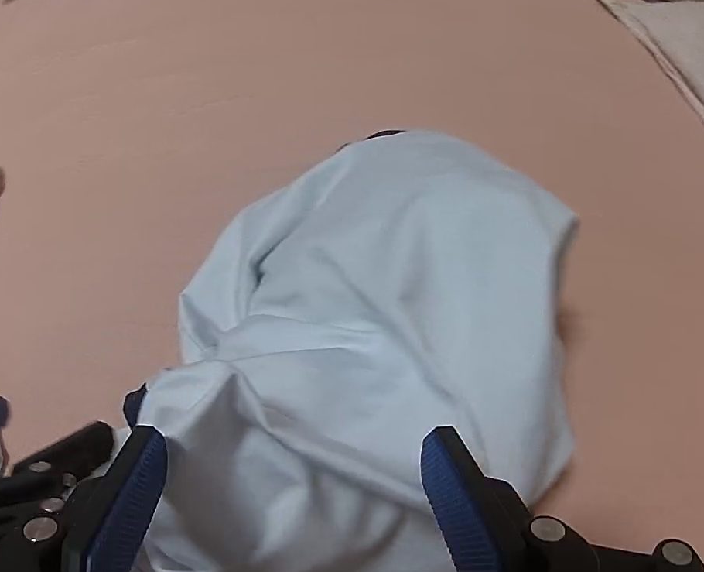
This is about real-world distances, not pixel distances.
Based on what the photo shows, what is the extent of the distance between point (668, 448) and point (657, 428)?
15 millimetres

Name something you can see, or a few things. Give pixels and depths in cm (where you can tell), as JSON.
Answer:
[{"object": "bed", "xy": [299, 80], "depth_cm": 38.8}, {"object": "light-blue shirt", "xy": [377, 328]}]

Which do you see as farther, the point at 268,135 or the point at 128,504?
the point at 268,135

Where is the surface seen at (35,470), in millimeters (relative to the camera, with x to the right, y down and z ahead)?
(-108, 64, 129)

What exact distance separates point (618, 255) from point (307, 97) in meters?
0.270

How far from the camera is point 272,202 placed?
0.897 feet

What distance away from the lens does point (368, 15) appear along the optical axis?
43.7 cm

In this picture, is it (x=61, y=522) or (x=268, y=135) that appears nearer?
(x=61, y=522)

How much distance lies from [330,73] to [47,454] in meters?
0.363

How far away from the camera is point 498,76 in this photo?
0.380 metres

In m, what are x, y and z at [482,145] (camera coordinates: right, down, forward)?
(0.099, -0.105, 0.340)

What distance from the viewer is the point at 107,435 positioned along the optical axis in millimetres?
176

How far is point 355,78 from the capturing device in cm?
38.4

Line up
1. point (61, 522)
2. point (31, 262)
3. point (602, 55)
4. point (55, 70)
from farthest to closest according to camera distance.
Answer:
point (55, 70), point (602, 55), point (31, 262), point (61, 522)

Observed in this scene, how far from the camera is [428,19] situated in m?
0.428

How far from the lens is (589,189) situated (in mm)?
317

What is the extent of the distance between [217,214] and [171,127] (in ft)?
0.379

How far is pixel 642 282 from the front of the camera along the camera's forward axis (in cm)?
28.0
